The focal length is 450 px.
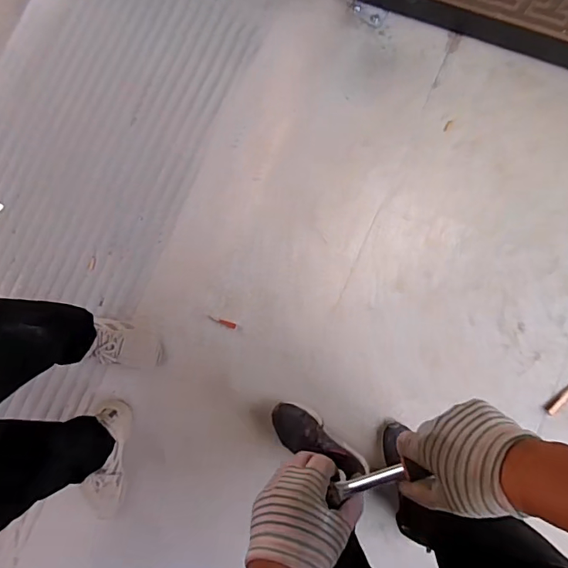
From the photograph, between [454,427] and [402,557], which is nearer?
[454,427]

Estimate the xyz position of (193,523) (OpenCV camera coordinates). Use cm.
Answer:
(-22.7, 59.7, 119.6)

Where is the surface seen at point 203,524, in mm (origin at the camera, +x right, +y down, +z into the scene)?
(-202, 601, 1193)

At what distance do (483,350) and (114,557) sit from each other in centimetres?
108.1

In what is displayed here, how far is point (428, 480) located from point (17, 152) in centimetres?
136.9

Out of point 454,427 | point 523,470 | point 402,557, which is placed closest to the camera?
point 523,470

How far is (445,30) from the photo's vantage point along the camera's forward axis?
1176 mm

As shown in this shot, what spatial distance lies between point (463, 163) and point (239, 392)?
2.806ft

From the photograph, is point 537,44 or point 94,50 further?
point 94,50

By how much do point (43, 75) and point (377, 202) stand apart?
1.074 m

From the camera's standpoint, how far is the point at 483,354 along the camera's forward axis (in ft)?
3.855

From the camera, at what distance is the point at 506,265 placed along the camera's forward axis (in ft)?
3.873

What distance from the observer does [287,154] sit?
1232mm

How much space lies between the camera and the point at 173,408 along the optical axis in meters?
1.214

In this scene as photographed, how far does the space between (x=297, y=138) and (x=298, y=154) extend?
46mm

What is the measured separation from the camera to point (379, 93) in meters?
1.206

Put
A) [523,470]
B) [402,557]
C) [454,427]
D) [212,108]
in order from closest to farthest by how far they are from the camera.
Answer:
[523,470], [454,427], [402,557], [212,108]

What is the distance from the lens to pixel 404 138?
3.923 ft

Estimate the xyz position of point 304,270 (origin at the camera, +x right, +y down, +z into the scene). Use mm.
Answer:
(55, -41, 1216)

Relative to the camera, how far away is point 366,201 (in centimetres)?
120.7

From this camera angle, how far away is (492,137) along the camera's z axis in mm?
1177

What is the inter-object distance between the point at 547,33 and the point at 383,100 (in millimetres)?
417
